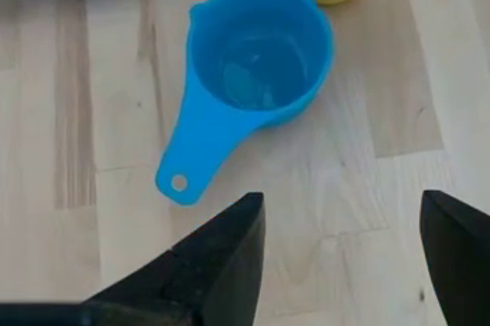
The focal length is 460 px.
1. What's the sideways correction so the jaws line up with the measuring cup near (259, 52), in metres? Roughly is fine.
Estimate: 0.04 metres to the left.
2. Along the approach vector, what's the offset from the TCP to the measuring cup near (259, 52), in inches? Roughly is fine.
That'd be 9 inches.
